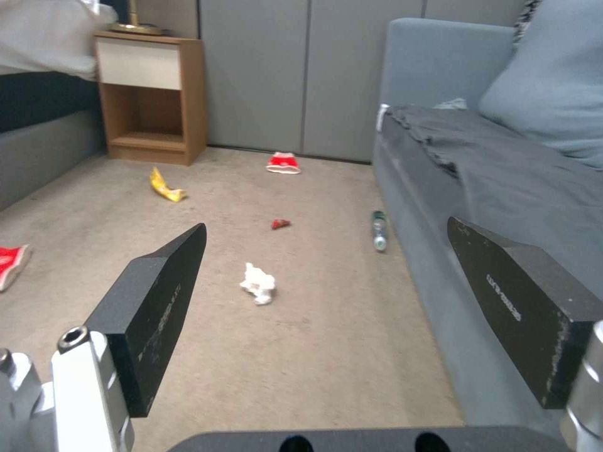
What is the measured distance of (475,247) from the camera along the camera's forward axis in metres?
0.117
